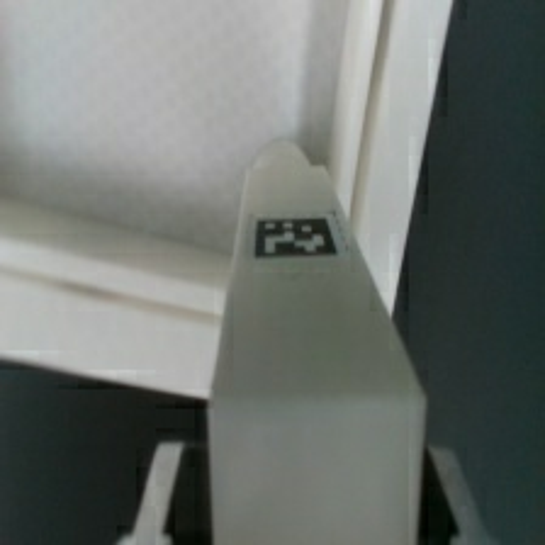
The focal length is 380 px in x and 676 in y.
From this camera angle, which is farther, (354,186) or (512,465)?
(512,465)

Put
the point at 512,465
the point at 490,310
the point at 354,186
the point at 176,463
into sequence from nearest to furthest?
the point at 176,463 < the point at 354,186 < the point at 490,310 < the point at 512,465

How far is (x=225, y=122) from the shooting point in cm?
17.7

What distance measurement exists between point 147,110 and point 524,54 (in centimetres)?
17.5

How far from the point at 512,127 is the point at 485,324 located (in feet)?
0.20

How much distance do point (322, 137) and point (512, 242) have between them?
0.11 m

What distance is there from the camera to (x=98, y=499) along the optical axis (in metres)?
0.21

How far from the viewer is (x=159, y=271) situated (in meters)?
0.17

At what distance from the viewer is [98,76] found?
169mm

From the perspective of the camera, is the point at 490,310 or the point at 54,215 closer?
the point at 54,215

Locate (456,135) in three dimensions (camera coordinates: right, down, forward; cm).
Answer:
(8.7, -3.6, 18.7)

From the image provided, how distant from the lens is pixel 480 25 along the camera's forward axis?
17.6 centimetres

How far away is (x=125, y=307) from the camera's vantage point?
165 mm

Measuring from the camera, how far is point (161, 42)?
0.550 ft

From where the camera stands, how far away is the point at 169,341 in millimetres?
169

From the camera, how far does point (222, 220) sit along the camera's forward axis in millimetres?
187

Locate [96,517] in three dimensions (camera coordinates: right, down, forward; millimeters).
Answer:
(-102, 79, 218)

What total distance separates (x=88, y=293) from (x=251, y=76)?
0.09m

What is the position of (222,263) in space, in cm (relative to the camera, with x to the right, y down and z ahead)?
(-2.6, -0.1, 18.4)

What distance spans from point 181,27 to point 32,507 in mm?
169

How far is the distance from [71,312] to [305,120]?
0.370 ft

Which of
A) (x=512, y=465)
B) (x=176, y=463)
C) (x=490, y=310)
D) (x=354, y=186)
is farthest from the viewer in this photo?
(x=512, y=465)
